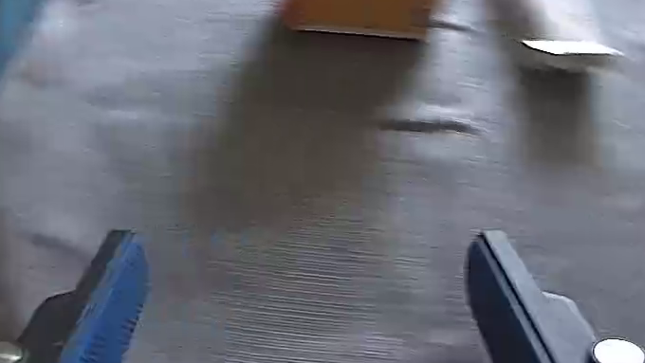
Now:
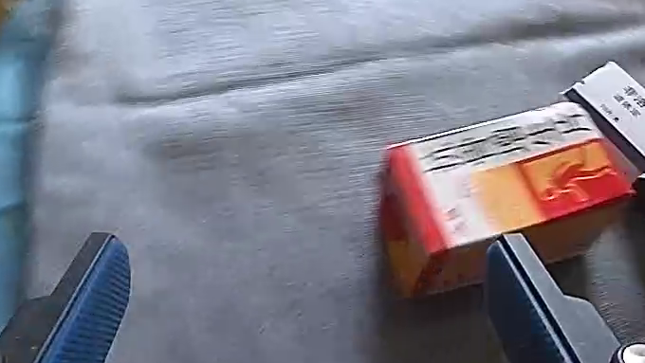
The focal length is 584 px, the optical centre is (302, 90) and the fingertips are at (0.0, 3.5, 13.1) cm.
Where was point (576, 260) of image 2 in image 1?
[417, 42]
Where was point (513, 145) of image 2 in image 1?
out of view
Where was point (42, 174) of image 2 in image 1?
out of view
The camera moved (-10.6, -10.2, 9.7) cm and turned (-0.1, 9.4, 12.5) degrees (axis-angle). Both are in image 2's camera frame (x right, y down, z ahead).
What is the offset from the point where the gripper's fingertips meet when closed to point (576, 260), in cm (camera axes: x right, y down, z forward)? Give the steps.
Same point in image 1: (417, 42)
Lens distortion: too large to triangulate
Depth ≈ 21.5 cm
Right of the camera ≈ 11.3 cm
Down from the camera ≈ 7.1 cm
From the fingertips = (right, down, depth) - fingertips = (11.3, 7.1, 21.5) - (0.0, 3.5, 13.1) = (11.3, 3.6, 8.4) cm
Between the fingers? no
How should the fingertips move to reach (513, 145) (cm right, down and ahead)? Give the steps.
Same point in image 1: out of view, so can't triangulate
Depth ≈ 19.8 cm
Right of the camera ≈ 7.5 cm
Down from the camera ≈ 2.0 cm
From the fingertips = (right, down, depth) - fingertips = (7.5, 2.0, 19.8) - (0.0, 3.5, 13.1) = (7.5, -1.5, 6.7) cm
Between the fingers? no
